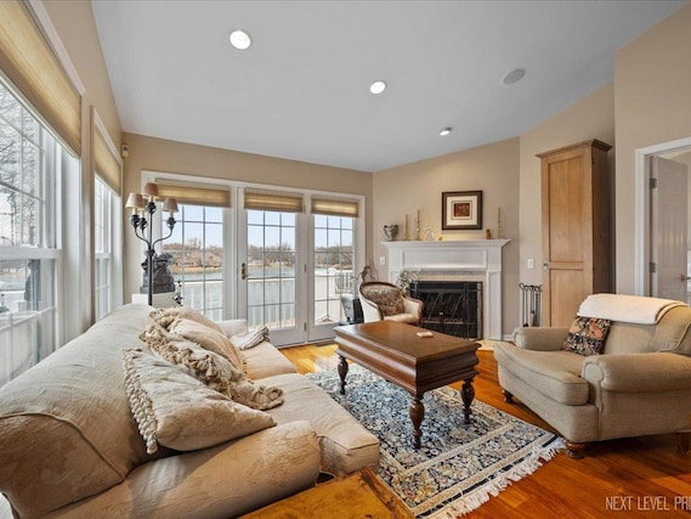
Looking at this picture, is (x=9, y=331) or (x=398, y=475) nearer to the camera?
(x=9, y=331)

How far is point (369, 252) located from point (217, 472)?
14.0 feet

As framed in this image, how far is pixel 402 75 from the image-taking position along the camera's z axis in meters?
2.98

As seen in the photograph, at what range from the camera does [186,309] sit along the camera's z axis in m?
2.28

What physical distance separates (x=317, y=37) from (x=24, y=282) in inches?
96.1

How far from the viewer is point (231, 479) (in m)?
0.88

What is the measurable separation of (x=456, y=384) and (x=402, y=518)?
244 centimetres

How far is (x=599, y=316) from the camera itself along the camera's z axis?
2.40 metres

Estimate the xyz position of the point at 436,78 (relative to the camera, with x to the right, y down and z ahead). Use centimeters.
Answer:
(89, -176, 302)

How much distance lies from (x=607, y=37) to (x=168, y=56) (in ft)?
12.3

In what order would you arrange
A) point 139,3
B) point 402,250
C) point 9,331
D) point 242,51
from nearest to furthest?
1. point 9,331
2. point 139,3
3. point 242,51
4. point 402,250

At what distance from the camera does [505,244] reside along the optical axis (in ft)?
13.6

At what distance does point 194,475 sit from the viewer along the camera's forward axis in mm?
873

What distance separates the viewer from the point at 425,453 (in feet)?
6.17

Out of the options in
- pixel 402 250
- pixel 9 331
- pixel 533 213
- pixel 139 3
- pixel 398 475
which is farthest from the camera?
pixel 402 250

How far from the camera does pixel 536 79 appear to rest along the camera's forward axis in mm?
3091

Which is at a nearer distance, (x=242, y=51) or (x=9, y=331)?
(x=9, y=331)

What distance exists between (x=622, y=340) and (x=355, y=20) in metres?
3.10

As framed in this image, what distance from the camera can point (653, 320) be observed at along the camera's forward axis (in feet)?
6.74

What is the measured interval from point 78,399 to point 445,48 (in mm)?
3261

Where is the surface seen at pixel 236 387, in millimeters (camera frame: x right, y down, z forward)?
(-492, 580, 1456)

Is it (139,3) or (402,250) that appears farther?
(402,250)

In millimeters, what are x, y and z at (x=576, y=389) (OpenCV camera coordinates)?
(1347, 756, 1770)
